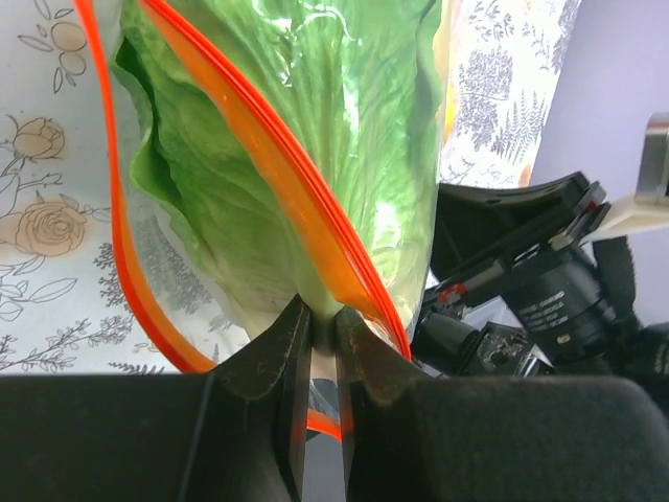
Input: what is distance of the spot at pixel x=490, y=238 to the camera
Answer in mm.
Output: 256 millimetres or so.
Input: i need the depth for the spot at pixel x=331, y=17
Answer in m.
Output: Maybe 0.117 metres.
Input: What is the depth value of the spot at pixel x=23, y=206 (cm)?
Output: Estimated at 17.5 centimetres.
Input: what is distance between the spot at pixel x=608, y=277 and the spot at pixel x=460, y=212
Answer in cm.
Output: About 9.3 centimetres.
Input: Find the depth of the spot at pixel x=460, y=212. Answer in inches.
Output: It's about 10.6 inches away.
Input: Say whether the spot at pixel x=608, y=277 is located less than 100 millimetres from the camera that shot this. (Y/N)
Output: N.
